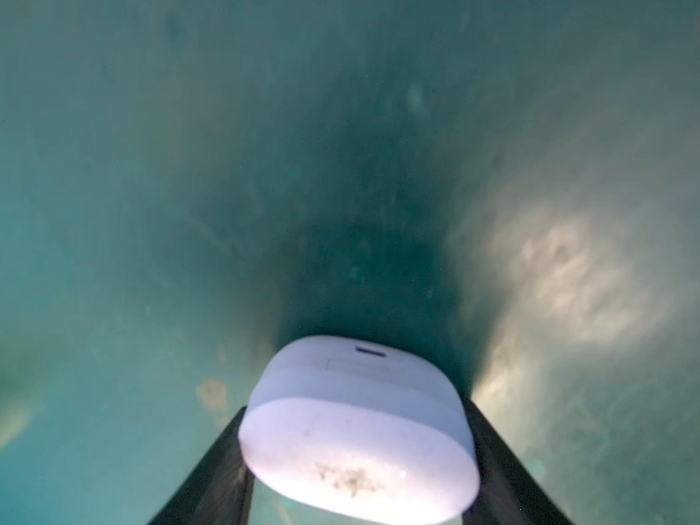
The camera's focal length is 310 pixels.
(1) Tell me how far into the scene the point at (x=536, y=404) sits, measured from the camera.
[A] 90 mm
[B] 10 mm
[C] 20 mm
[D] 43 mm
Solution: [A] 90 mm
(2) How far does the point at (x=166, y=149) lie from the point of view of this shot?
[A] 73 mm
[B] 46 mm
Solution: [A] 73 mm
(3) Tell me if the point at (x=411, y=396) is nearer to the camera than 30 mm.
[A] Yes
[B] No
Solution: [B] No
